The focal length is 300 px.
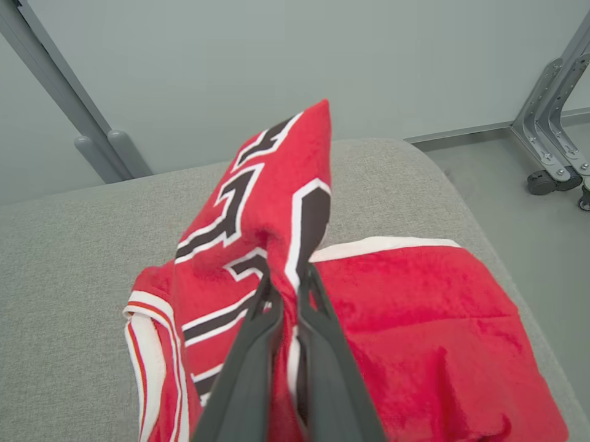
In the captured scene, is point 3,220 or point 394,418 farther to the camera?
point 3,220

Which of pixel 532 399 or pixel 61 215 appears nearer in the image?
pixel 532 399

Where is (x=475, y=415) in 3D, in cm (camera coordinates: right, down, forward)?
(9.4, 10.1, 15.7)

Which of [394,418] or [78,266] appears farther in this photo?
[78,266]

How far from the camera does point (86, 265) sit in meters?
0.276

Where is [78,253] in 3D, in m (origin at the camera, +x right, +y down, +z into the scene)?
(-0.210, 0.032, 0.285)

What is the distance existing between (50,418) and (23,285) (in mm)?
128

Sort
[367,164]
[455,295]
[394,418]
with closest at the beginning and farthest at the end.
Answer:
[394,418], [455,295], [367,164]

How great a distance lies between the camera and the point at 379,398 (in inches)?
6.54

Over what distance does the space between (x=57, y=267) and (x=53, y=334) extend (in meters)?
0.068

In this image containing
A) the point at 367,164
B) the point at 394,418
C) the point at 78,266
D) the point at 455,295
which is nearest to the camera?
the point at 394,418

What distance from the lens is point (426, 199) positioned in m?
0.316

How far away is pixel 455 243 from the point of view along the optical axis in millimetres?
251

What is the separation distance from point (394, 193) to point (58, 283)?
33.6cm

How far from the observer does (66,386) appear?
0.706 ft

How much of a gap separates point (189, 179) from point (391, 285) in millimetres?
246

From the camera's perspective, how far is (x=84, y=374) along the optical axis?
0.220 m

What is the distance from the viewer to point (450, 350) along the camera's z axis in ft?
0.597

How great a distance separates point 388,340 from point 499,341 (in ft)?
0.237

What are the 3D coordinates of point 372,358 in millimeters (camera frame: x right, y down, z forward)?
(46, 83, 183)

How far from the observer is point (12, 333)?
239 millimetres

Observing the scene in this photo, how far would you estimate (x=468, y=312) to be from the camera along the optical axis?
0.207m

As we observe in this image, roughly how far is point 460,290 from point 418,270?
3.0 centimetres
